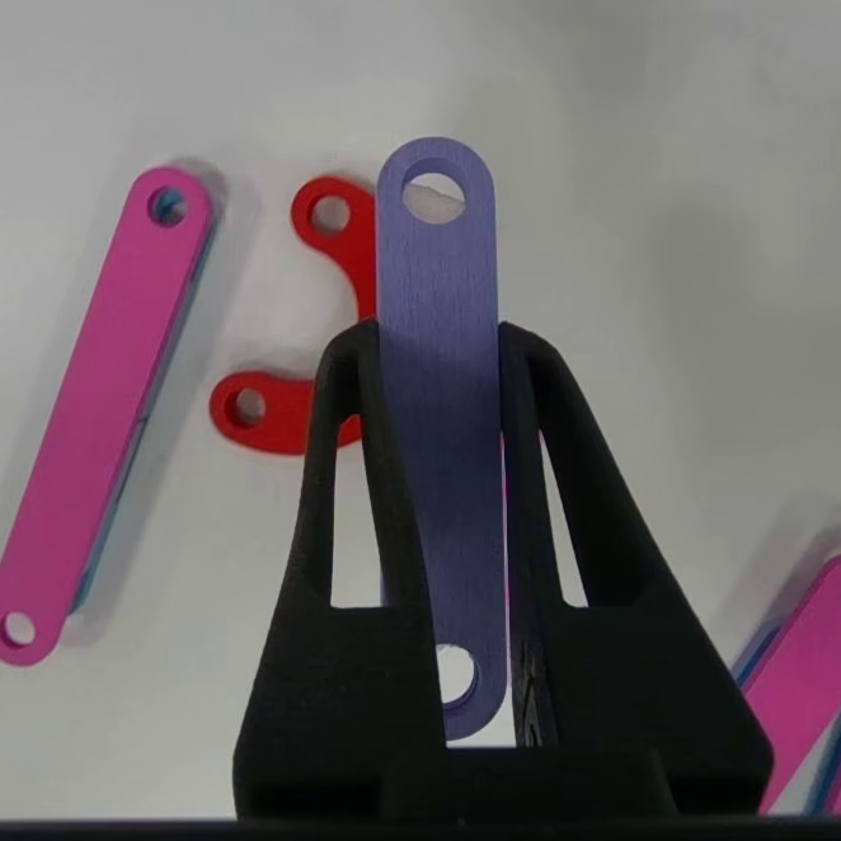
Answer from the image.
The estimated depth of the pink strip at pixel [142, 286] from the camera is 19.5 cm.
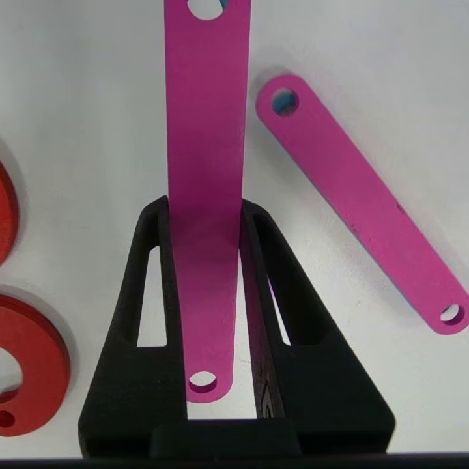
The estimated depth of the pink strip at pixel [305, 127] from the camera is 15.1 cm.
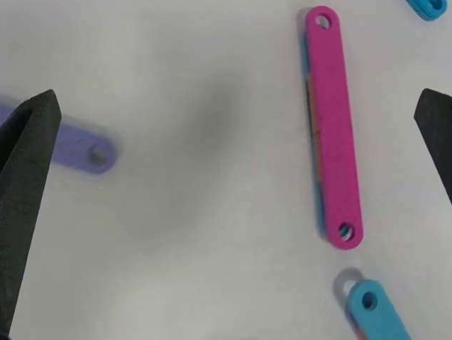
The estimated depth of the pink strip at pixel [333, 125] from the camera is 24.0 cm.
